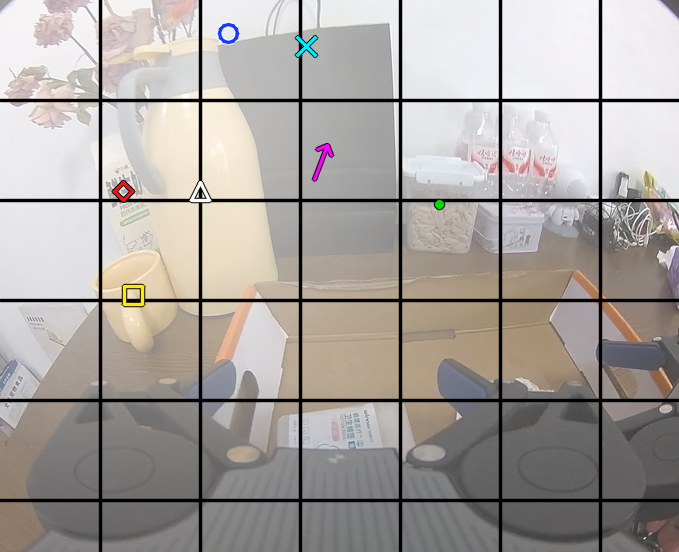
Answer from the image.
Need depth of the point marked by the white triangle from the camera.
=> Its depth is about 283 mm.
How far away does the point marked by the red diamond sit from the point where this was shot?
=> Approximately 353 mm.
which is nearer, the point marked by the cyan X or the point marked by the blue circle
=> The point marked by the cyan X is closest.
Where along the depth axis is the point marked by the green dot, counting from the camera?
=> 412 mm or so.
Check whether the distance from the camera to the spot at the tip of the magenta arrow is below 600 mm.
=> yes
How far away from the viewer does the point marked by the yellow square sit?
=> That's 281 mm.
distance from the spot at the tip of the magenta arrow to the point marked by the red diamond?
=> Looks like 291 mm.
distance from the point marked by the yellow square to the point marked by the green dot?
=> They're about 395 mm apart.
